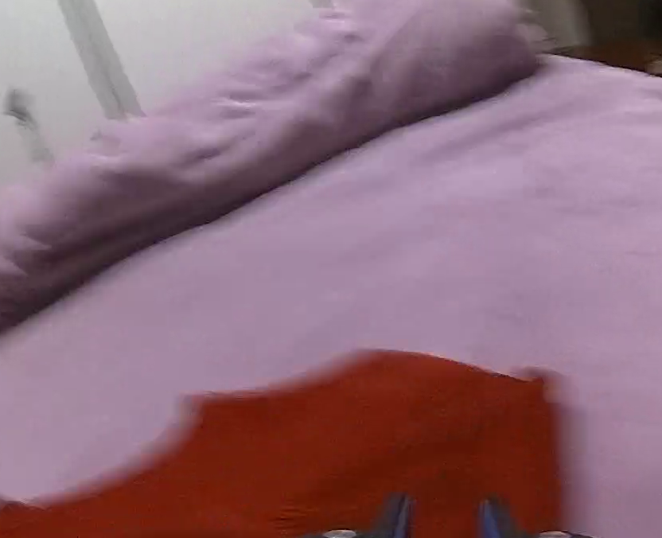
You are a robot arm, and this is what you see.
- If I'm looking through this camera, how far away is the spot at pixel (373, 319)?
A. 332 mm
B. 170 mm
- A
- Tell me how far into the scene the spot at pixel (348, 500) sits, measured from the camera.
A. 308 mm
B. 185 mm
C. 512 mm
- B
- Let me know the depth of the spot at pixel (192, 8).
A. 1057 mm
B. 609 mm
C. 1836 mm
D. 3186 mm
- C
